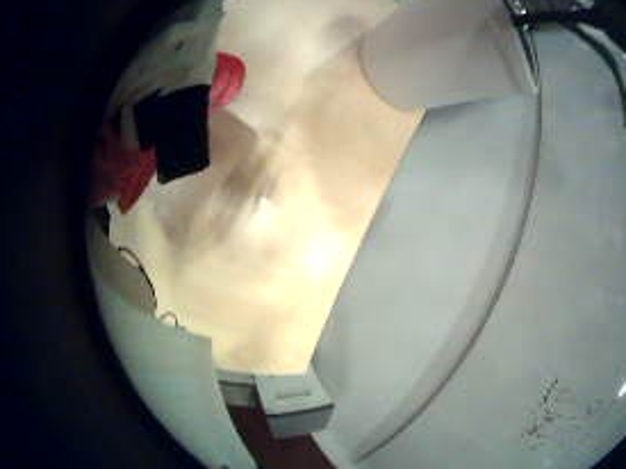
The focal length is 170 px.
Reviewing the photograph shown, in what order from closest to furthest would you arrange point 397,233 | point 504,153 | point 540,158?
point 540,158 < point 504,153 < point 397,233

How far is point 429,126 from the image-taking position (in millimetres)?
713

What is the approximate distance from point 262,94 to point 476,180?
71.3 centimetres

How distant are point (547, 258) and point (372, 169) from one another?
22.04 inches

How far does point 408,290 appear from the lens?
0.60m

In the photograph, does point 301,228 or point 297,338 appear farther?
point 297,338

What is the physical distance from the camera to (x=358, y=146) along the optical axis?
0.23 meters

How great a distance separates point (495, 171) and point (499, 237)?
0.27 meters

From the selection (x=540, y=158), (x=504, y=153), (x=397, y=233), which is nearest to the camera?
(x=540, y=158)

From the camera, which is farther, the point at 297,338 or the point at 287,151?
the point at 297,338

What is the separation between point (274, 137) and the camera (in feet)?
0.66

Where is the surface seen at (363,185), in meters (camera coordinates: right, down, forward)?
(0.072, -0.074, 0.247)

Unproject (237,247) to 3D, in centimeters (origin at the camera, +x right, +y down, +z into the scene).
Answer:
(-9.8, 1.7, 23.0)

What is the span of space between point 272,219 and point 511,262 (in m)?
0.63

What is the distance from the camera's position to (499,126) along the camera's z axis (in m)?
0.33

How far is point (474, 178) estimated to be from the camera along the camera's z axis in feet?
1.39

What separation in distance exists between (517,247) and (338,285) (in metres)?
0.54

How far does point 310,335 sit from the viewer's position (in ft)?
1.01

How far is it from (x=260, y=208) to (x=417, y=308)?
25.20 inches

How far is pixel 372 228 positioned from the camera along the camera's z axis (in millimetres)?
889

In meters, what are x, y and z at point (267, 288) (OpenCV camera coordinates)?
(-0.069, 0.075, 0.257)

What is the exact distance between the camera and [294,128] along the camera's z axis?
20.1cm
